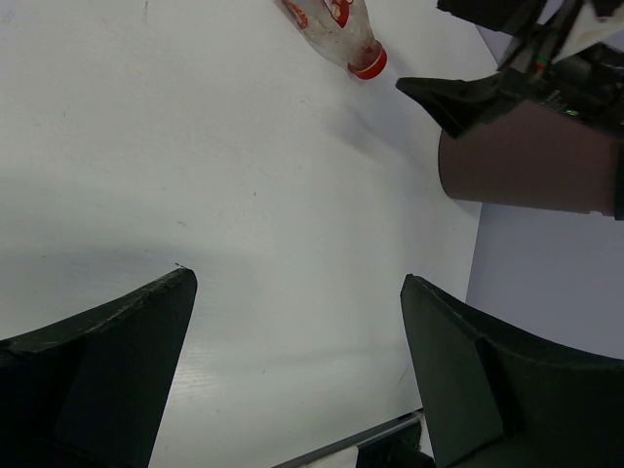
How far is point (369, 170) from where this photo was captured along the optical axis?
48.3 centimetres

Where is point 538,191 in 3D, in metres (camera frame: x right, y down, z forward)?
(0.322, -0.065, 0.539)

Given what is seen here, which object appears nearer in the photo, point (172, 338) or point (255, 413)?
point (172, 338)

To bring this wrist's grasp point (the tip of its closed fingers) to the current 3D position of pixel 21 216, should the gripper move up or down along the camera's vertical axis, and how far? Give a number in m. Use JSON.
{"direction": "up", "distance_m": 0.029}

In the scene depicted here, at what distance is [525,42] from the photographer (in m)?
0.308

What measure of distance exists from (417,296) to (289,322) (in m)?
0.294

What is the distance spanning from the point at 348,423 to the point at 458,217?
16.45 inches

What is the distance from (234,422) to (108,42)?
33.1 cm

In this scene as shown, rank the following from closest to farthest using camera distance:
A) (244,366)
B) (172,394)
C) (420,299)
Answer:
(420,299), (172,394), (244,366)

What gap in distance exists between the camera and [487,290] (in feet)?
2.670

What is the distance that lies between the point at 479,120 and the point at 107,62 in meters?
0.279

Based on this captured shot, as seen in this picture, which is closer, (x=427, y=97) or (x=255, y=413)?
(x=427, y=97)

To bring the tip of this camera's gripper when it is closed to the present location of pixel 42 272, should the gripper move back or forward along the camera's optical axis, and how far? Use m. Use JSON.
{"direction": "forward", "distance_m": 0.086}

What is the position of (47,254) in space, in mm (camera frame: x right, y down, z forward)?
(-165, 11, 236)

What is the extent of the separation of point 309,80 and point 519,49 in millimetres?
189

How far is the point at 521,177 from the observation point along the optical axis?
0.544 meters

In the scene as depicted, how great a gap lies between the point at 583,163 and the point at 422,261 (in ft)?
0.839

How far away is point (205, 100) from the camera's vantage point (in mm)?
305

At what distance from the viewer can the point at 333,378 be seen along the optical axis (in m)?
0.476

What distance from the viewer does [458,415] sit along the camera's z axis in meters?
0.091

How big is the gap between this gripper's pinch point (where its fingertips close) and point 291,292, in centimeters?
25.7

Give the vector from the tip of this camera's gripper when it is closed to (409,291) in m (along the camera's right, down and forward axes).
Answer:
(0.041, 0.002, -0.014)

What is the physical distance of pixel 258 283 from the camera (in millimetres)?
368

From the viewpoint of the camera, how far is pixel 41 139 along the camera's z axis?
0.746ft

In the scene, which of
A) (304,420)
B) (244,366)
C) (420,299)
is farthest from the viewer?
(304,420)

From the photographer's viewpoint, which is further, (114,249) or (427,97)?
(427,97)

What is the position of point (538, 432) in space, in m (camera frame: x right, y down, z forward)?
(0.037, 0.032, 0.062)
